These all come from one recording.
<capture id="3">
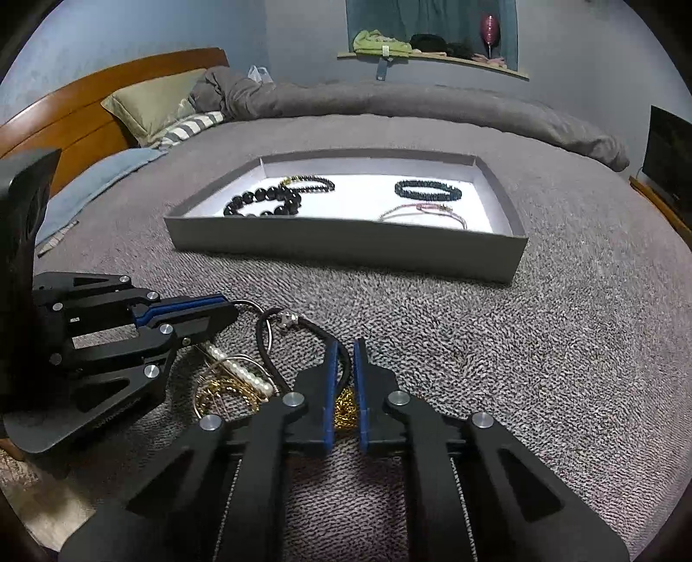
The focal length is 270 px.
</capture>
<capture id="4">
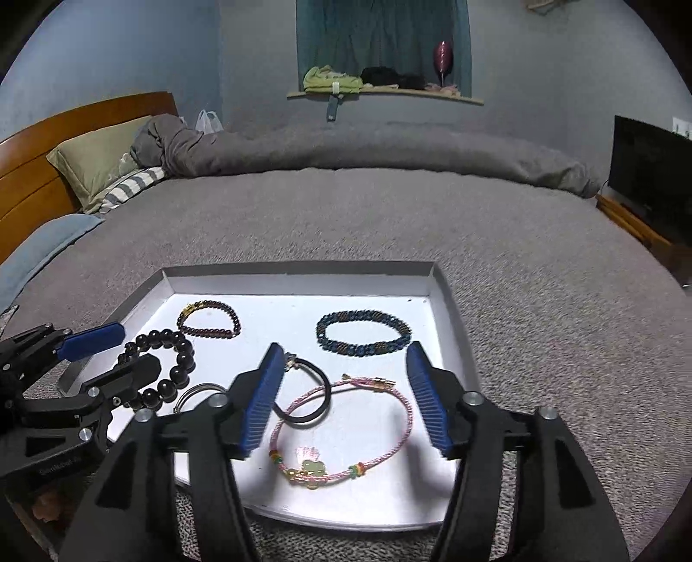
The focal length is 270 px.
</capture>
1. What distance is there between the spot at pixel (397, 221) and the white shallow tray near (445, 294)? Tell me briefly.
Around 22.1 centimetres.
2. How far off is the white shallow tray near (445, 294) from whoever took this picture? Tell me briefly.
Approximately 18.7 centimetres.
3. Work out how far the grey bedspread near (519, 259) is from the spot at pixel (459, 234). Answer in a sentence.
It's about 9.4 centimetres.
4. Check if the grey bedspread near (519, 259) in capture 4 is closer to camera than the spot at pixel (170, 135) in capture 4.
Yes.
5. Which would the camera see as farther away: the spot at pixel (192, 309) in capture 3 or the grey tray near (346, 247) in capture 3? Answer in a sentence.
It would be the grey tray near (346, 247) in capture 3.
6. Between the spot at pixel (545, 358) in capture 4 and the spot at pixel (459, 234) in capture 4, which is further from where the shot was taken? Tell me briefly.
Probably the spot at pixel (459, 234) in capture 4.
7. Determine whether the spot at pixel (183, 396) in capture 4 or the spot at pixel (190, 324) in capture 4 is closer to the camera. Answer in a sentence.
The nearer one is the spot at pixel (183, 396) in capture 4.
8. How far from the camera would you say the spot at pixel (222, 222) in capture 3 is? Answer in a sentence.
The depth is 18.4 centimetres.
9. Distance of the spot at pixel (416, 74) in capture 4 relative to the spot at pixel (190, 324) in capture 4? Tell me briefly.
Roughly 281.2 centimetres in a straight line.
